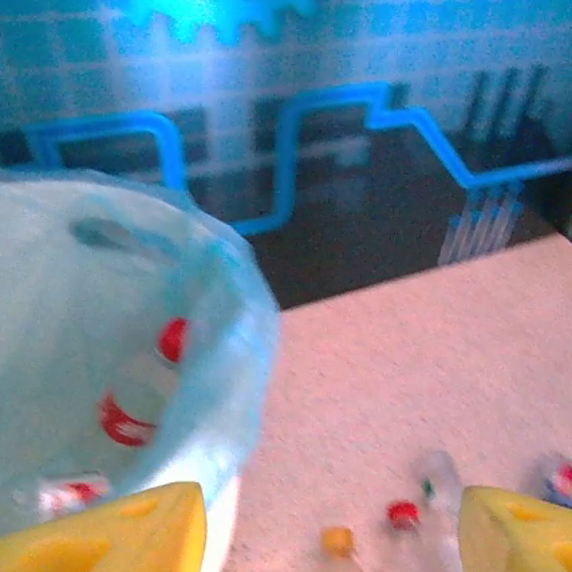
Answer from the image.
Zoomed in at the bottom of this image and scrolling up, which of the bottle cap near 336,539 or the red cap near 172,335 comes into view first?
(A) the red cap
(B) the bottle cap
-> B
Was the camera aimed too far right to have the red cap near 172,335 centred?
(A) no
(B) yes
-> B
Tap the red cap near 172,335 on its side farthest from the bottle cap near 336,539. Does it scoot left or right as the camera sees it?
(A) right
(B) left
-> A
